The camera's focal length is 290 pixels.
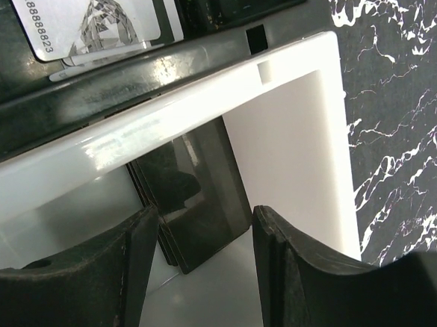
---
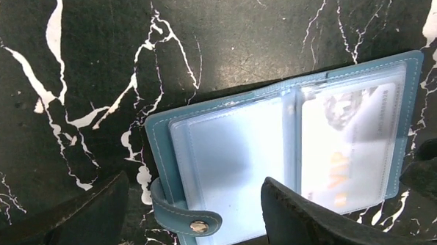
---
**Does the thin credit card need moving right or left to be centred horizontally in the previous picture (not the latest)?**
right

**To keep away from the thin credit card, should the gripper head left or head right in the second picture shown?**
left

